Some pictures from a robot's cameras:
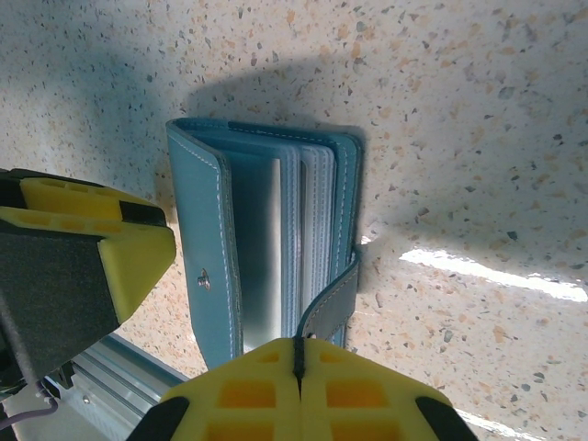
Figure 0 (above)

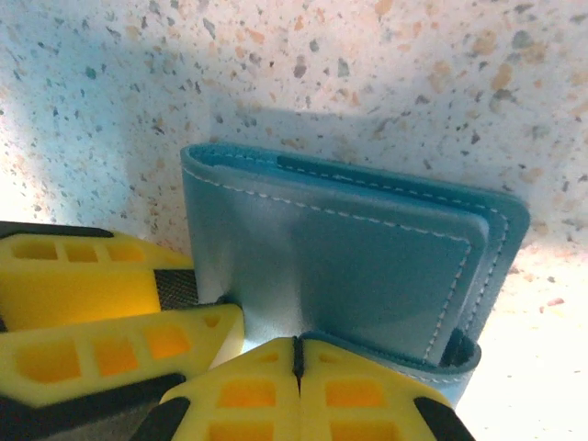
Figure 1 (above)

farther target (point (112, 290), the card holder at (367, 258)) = point (112, 290)
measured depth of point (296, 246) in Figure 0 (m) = 0.13
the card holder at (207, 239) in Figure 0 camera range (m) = 0.13
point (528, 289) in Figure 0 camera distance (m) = 0.11
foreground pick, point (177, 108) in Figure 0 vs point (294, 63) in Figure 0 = point (294, 63) in Figure 0
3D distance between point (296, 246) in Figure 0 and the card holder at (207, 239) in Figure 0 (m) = 0.03
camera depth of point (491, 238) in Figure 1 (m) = 0.08
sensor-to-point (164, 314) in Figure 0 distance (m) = 0.23
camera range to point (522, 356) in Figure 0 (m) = 0.11
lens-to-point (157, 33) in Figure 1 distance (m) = 0.09
